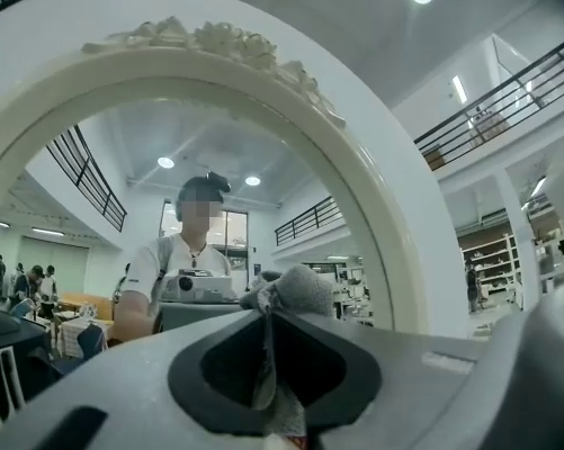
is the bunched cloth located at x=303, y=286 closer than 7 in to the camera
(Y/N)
Y
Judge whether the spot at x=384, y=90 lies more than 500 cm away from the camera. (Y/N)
N
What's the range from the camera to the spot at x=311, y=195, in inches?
229.4 in
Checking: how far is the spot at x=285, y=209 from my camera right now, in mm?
7020 mm
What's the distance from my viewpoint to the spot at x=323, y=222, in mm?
5270 mm
